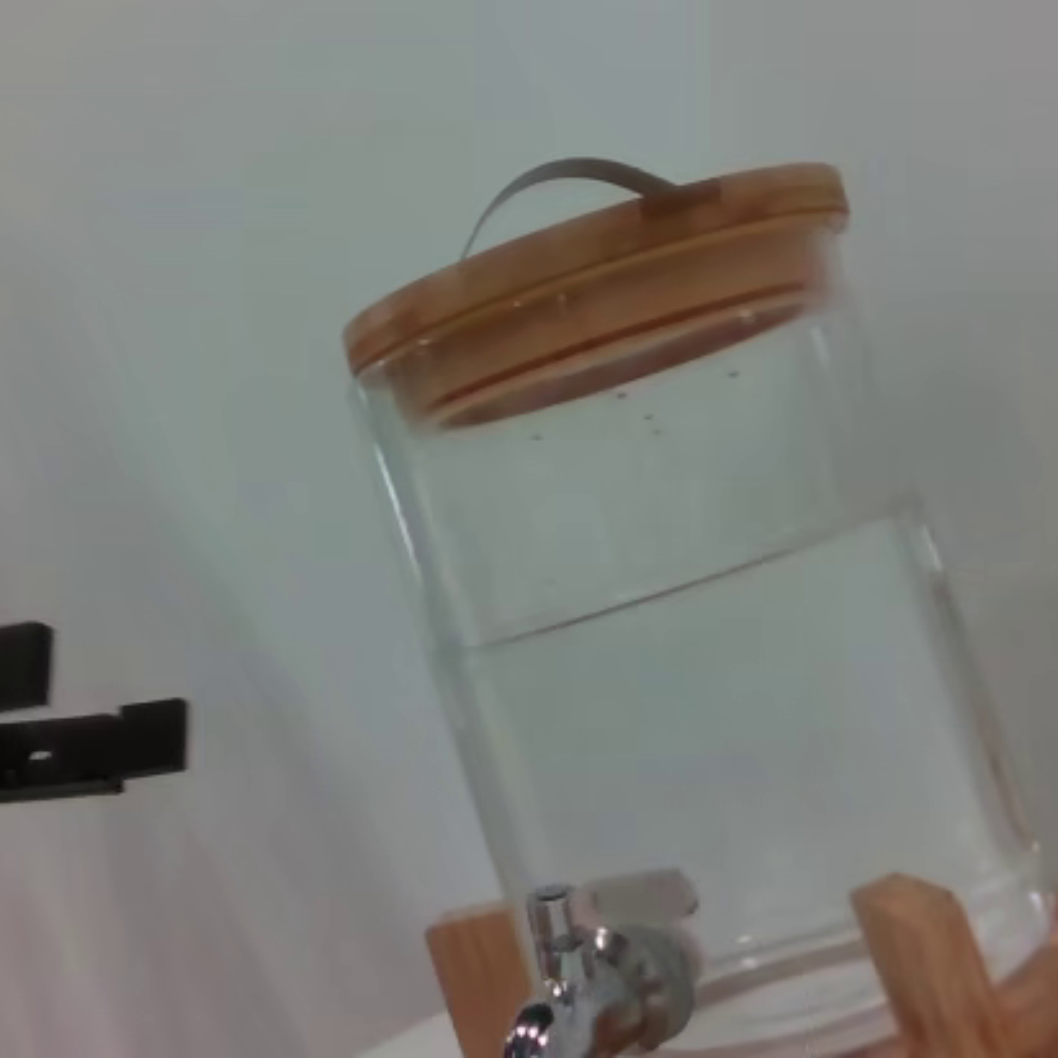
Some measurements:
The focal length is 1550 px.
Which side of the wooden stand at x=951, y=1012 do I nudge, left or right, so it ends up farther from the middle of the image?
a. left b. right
a
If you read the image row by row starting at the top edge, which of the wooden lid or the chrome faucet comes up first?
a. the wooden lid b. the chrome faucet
a
